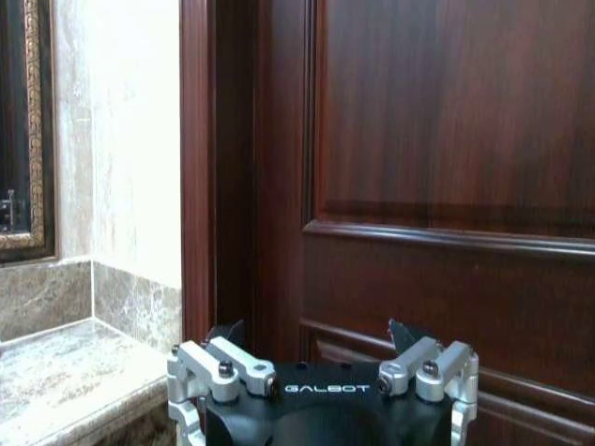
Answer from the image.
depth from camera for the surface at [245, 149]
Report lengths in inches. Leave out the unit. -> 23.6
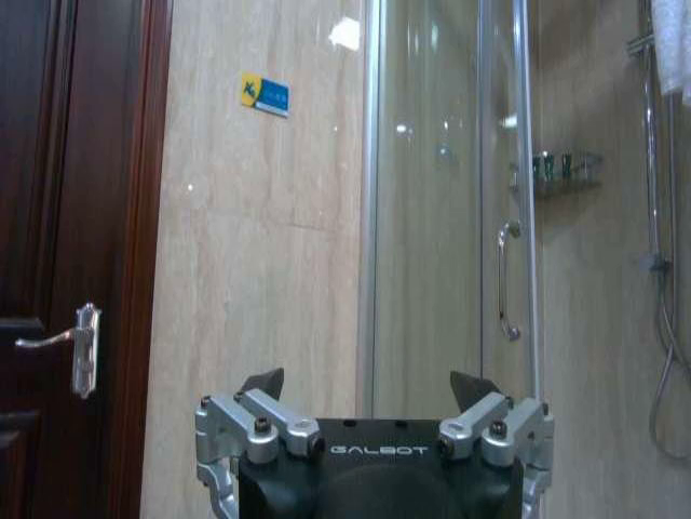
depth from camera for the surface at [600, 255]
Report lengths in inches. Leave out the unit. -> 49.7
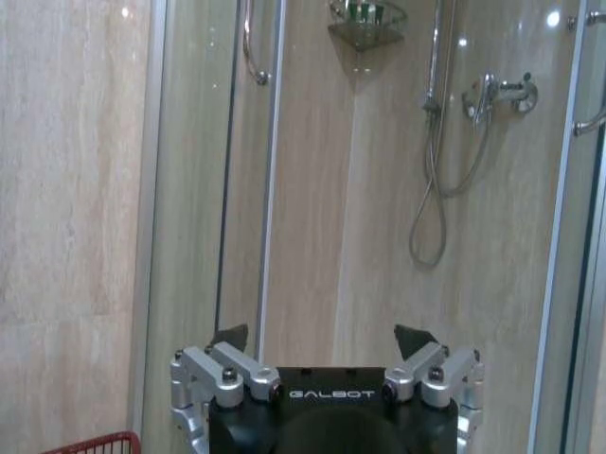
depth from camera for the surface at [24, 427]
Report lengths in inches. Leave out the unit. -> 28.1
